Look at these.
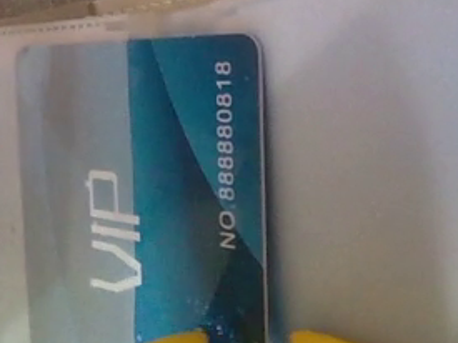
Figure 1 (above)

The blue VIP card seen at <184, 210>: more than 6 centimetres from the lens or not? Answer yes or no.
yes
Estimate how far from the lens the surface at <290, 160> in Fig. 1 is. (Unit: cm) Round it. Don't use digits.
nine centimetres
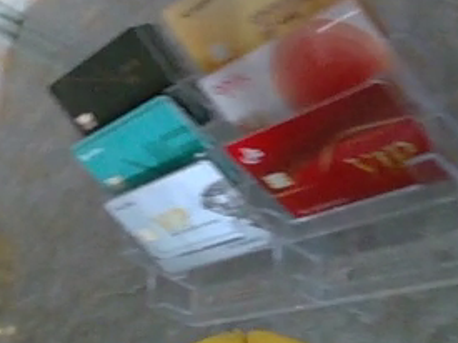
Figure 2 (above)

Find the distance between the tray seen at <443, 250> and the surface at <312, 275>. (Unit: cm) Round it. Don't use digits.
seven centimetres
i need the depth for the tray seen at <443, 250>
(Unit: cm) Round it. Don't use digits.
twenty-seven centimetres
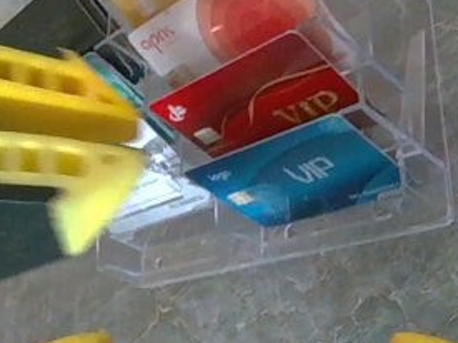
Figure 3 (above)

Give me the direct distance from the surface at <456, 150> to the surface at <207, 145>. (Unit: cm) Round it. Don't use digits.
ten centimetres
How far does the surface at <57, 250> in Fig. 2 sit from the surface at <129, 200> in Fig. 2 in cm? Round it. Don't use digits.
twenty-three centimetres
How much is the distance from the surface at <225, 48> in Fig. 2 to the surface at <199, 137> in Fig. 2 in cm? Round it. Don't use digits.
five centimetres
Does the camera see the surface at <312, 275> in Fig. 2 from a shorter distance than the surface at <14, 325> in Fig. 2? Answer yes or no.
yes
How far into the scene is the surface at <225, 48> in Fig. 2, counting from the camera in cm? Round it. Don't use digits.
twenty-eight centimetres
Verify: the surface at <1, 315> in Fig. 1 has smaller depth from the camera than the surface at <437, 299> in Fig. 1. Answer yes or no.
no
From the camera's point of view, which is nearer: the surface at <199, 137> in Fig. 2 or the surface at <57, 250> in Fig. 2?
the surface at <199, 137> in Fig. 2
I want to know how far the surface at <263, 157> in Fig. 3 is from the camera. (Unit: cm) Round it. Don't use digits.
twenty-six centimetres
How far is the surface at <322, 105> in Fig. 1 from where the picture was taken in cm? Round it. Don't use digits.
nine centimetres
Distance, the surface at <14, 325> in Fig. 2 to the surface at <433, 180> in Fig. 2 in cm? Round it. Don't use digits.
forty-three centimetres
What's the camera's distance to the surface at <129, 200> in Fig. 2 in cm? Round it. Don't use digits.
thirty-five centimetres
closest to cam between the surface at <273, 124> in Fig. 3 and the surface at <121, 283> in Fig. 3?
the surface at <273, 124> in Fig. 3
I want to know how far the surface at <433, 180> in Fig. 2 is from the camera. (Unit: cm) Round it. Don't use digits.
twenty-five centimetres
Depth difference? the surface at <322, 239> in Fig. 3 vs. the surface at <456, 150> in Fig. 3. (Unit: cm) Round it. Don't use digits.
four centimetres
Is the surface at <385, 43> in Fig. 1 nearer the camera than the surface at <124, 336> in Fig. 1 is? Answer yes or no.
yes
